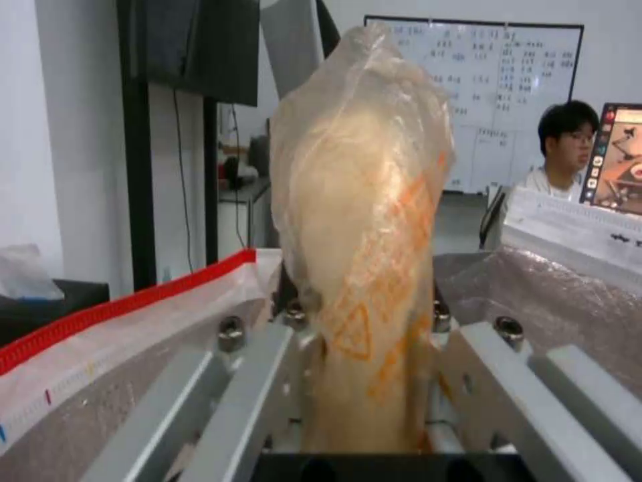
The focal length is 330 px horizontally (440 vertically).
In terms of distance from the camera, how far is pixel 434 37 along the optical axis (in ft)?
8.266

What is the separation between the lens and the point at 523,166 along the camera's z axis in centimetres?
273.8

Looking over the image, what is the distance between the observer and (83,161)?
0.726 m

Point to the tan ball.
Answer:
[360,254]

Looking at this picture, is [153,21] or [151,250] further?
[151,250]

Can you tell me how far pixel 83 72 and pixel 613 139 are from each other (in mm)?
1354

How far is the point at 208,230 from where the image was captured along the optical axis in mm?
1409

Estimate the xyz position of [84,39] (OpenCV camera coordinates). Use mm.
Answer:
(-511, -327, 700)

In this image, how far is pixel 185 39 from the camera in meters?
0.738

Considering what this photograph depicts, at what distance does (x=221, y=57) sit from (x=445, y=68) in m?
2.109

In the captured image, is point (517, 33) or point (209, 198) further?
point (517, 33)

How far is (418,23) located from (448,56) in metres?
0.305

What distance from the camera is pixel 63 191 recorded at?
0.684 m

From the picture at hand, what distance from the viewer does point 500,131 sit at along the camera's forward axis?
2.677 m

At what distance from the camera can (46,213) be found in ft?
2.179

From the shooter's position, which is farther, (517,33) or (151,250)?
(517,33)

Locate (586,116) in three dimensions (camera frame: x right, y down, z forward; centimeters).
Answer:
(130.1, -46.4, 159.4)

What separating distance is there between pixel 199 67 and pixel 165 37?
0.192 meters
